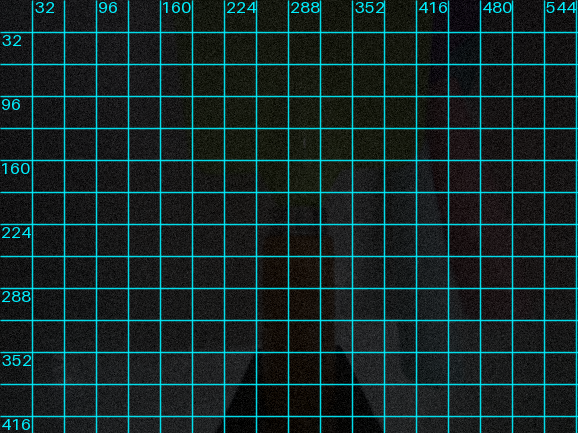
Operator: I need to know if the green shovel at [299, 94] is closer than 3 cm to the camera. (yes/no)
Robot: No.
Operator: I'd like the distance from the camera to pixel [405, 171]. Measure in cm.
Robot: About 11 cm.
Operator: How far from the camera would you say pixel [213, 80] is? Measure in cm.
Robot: About 7 cm.
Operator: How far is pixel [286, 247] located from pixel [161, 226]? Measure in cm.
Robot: About 7 cm.
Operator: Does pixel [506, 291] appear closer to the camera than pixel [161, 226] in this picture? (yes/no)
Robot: Yes.
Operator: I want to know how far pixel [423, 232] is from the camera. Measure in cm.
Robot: About 10 cm.
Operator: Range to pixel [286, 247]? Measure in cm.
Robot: About 7 cm.
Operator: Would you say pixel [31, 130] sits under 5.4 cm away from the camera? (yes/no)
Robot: No.
